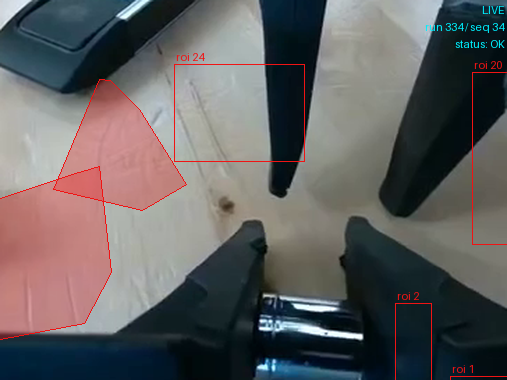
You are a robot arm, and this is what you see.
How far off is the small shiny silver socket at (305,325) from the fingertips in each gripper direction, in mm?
Left 3 mm / down 2 mm / back 27 mm.

